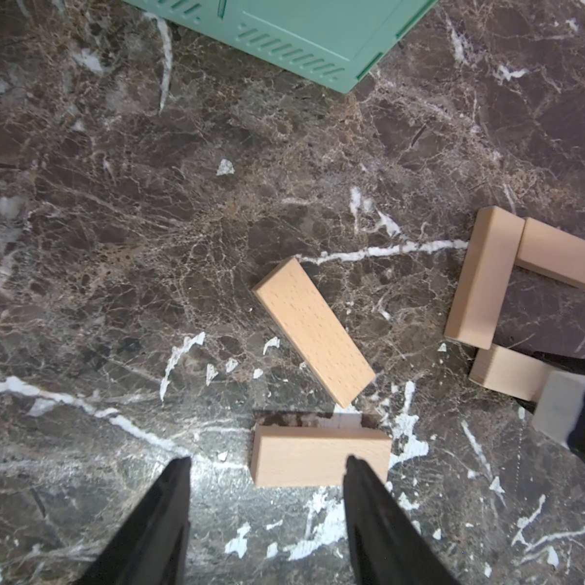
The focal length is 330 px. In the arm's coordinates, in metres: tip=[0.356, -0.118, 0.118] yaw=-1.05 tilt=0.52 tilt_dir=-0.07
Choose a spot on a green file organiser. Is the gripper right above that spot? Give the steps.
Green file organiser: at (325, 39)
Where the gripper would land: (215, 375)
Error right in the picture ≈ 0.051 m
Error up in the picture ≈ 0.166 m
Picture right, in the arm's axes = (cos(yaw), sin(yaw)) = (cos(-1.05), sin(-1.05)) = (0.498, -0.867)
Picture up, in the arm's axes = (-sin(yaw), cos(yaw)) = (0.867, 0.498)
Move = error right × picture right + error up × picture up = 0.051 × (0.498, -0.867) + 0.166 × (0.867, 0.498) = (0.169, 0.038) m
New position = tip + move = (0.356, -0.118) + (0.169, 0.038) = (0.525, -0.080) m
Length of the move = √(0.169² + 0.038²) = 0.173 m
Lined up (within 0.02 m)? 0.173 ≥ 0.02, so no
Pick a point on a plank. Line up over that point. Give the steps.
Plank: at (286, 293)
Where the gripper would land: (215, 375)
Error right in the picture ≈ 0.040 m
Error up in the picture ≈ 0.045 m
Picture right, in the arm's axes = (cos(yaw), sin(yaw)) = (cos(-1.05), sin(-1.05)) = (0.498, -0.867)
Picture up, in the arm's axes = (-sin(yaw), cos(yaw)) = (0.867, 0.498)
Move = error right × picture right + error up × picture up = 0.040 × (0.498, -0.867) + 0.045 × (0.867, 0.498) = (0.059, -0.012) m
New position = tip + move = (0.356, -0.118) + (0.059, -0.012) = (0.415, -0.130) m
Length of the move = √(0.059² + (-0.012)²) = 0.060 m
Already lined up (within 0.02 m)? 0.060 ≥ 0.02, so no
